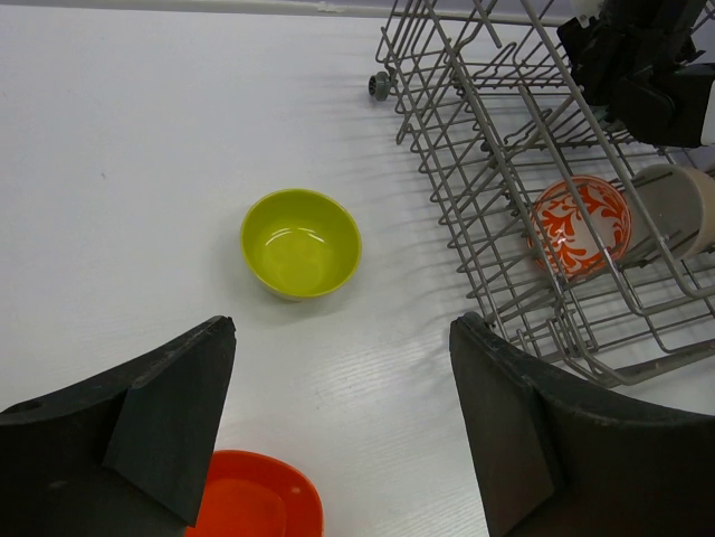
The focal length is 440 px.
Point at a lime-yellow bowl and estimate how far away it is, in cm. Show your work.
Location: (302, 245)
Edges: (269, 195), (332, 290)
Apparent span = √((332 - 269)² + (290 - 195)²) = 114 px
Actual span ≈ 10.9 cm
Depth = focal length · actual span / apparent span = 440 · 10.9 / 114 = 42.1 cm
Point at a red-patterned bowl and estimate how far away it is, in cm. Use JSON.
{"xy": [570, 237], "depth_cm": 51.9}
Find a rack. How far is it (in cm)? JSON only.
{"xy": [499, 123], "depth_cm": 61.4}
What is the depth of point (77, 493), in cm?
6.8
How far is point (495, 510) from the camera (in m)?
0.102
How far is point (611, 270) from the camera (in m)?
0.295
